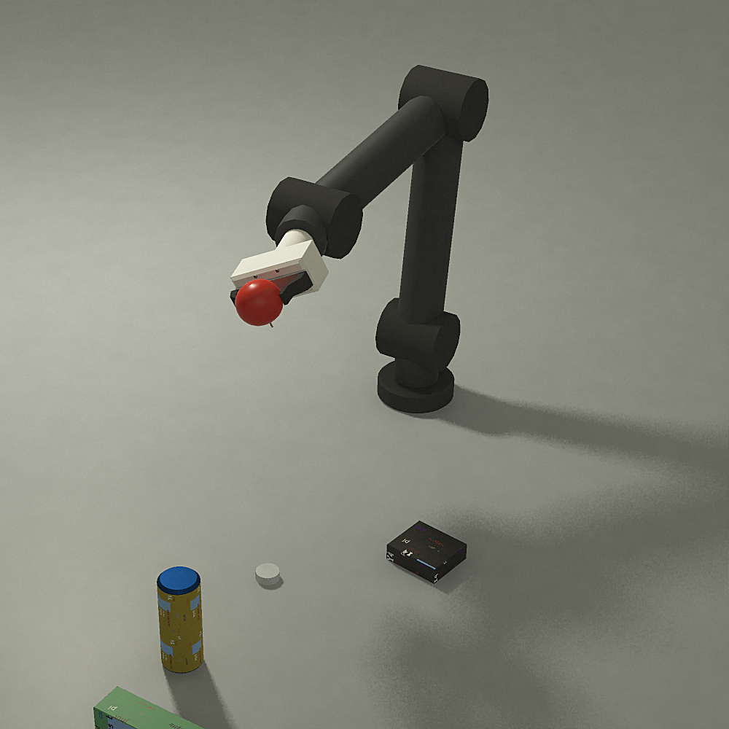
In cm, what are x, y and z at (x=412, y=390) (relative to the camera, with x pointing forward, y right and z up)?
(242.7, 7.6, -4.1)

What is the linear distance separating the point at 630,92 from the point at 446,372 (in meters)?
1.481

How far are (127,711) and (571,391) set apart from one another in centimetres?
101.4

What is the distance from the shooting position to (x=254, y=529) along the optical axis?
2.161 m

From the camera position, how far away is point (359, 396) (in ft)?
8.110

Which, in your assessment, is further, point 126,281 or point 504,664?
point 126,281

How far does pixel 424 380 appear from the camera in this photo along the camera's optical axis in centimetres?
243.0

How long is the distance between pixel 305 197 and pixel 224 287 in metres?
0.702

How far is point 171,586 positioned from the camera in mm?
1840

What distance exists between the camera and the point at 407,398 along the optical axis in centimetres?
241.6

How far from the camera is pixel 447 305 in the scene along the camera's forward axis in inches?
108.05

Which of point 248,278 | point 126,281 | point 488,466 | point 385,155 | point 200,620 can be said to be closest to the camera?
point 200,620

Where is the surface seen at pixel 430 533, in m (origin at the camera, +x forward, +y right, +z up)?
(2.119, 0.092, -0.236)

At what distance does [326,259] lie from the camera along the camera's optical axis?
289.2 centimetres

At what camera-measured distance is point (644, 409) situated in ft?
8.072

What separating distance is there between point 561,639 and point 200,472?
0.617 m

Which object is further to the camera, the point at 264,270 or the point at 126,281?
the point at 126,281

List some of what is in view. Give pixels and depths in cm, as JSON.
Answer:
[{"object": "box", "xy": [426, 551], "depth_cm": 208.5}]
